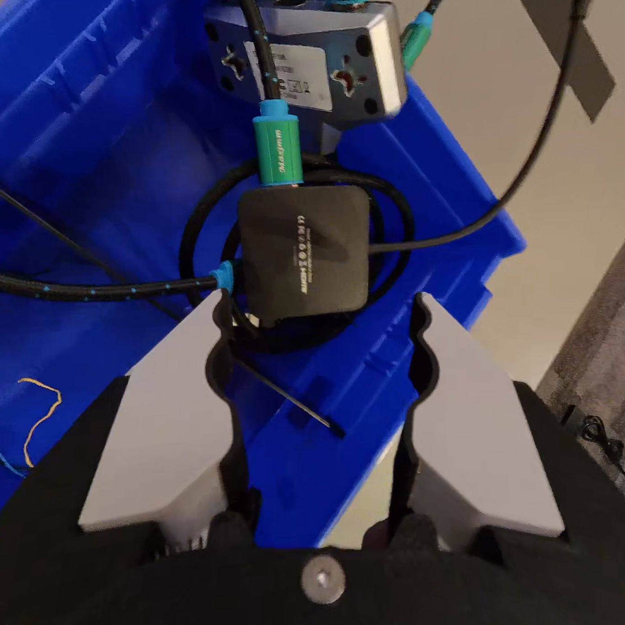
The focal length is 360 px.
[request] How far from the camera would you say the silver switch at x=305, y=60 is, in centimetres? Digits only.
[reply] 15.9
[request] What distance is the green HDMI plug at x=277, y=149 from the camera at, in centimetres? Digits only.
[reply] 15.9
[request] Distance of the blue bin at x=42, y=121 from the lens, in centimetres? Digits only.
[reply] 15.6
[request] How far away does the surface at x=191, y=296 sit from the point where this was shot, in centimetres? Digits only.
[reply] 18.4
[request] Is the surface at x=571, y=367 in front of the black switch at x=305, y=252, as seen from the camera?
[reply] No
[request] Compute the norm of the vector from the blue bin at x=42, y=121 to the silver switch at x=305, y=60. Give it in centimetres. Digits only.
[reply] 11.1
